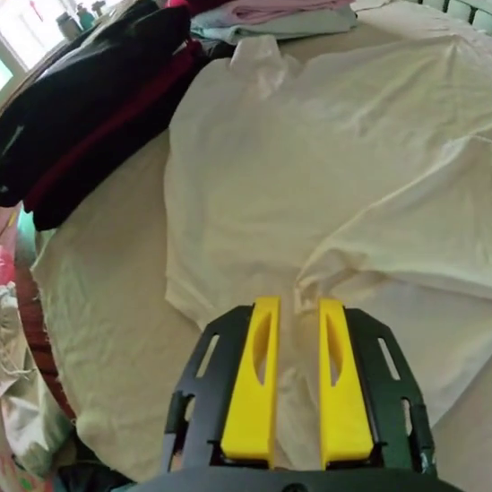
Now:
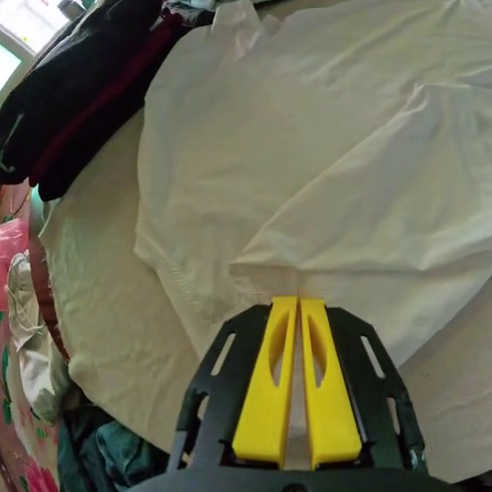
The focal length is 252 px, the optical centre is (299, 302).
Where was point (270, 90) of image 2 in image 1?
[303, 136]
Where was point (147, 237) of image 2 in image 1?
[183, 283]
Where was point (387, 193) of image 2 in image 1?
[431, 246]
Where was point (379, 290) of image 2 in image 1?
[433, 336]
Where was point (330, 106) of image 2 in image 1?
[366, 158]
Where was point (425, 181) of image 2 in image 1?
[459, 234]
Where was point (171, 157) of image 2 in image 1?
[201, 196]
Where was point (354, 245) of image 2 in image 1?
[409, 296]
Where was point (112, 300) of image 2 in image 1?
[134, 353]
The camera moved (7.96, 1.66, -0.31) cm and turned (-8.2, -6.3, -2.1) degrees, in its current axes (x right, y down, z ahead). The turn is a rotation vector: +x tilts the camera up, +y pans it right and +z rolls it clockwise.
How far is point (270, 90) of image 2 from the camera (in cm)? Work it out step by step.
In image 1: (303, 136)
Lens distortion: too large to triangulate
Depth by eye ≈ 25.0 cm
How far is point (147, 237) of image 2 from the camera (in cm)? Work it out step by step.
In image 1: (183, 283)
Lens distortion: too large to triangulate
Depth by eye ≈ 24.9 cm
